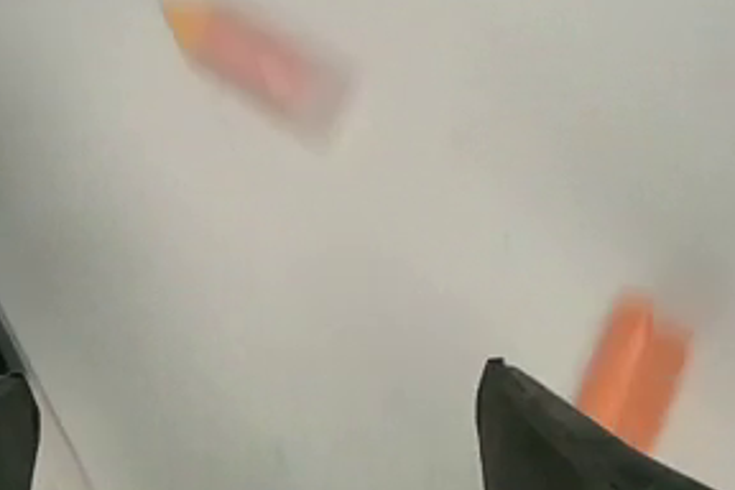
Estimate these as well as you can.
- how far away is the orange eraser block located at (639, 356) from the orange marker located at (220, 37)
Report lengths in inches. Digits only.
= 8.2
